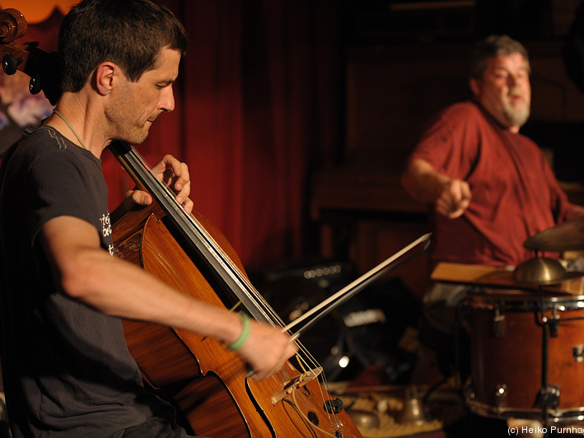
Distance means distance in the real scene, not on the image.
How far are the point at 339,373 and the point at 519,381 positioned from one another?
1228mm

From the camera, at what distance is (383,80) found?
179 inches

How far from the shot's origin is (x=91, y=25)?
122 cm

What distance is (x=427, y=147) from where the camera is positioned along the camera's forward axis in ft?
8.81

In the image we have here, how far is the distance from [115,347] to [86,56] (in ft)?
1.80

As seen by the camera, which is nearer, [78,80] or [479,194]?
[78,80]

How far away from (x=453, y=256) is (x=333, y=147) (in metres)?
2.08

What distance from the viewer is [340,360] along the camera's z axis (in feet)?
11.0

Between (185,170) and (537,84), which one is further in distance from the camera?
(537,84)

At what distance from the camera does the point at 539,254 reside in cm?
291

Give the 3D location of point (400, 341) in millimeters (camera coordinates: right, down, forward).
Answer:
(610, 686, 3779)

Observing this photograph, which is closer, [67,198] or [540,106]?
[67,198]

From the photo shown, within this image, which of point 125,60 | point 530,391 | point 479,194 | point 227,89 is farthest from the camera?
point 227,89

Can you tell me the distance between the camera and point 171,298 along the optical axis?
106cm

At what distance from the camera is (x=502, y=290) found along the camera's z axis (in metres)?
2.33

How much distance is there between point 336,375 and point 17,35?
7.93 ft

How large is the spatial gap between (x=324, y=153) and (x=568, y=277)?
8.26ft

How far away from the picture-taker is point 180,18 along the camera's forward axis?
3.40 m

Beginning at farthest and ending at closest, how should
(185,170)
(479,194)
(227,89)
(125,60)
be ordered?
1. (227,89)
2. (479,194)
3. (185,170)
4. (125,60)

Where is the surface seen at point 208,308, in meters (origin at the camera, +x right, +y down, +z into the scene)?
(-0.13, 0.14, 1.09)

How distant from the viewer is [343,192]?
424 cm

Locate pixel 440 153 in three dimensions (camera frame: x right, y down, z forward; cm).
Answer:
(59, -26, 269)

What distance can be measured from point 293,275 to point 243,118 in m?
1.10
